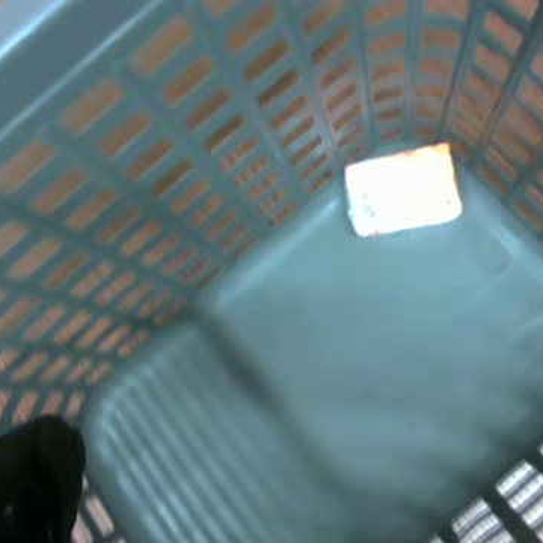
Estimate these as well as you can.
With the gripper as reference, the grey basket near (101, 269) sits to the left.
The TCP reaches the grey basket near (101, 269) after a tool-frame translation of 11.3 cm left, 4.2 cm down and 16.6 cm forward.
